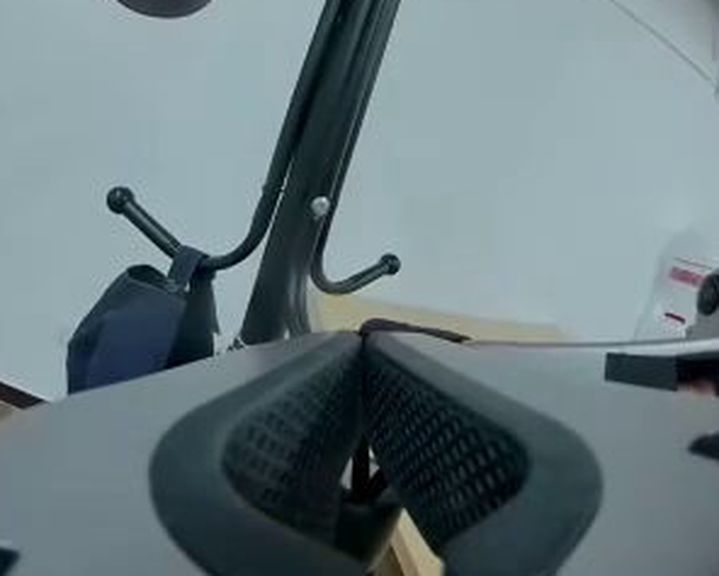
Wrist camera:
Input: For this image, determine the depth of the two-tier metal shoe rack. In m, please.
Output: This image doesn't seem to have a two-tier metal shoe rack in it.
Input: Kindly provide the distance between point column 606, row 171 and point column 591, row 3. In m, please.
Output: 0.75 m
